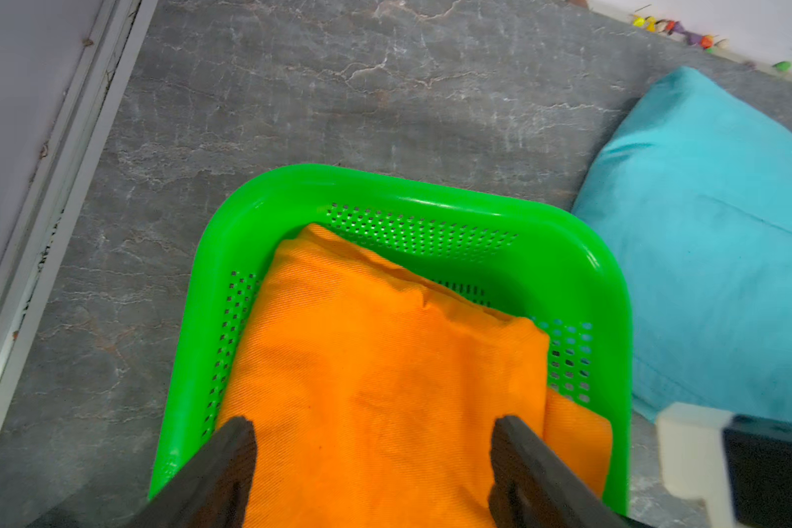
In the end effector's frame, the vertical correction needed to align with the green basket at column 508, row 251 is 2.8 centimetres down.
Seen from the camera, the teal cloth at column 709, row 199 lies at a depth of 29.4 centimetres.
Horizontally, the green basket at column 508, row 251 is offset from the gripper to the right.
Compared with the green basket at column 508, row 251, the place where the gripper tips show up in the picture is lower.
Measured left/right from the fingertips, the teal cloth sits 30.2 centimetres to the right.
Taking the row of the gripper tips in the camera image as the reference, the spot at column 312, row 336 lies above it.
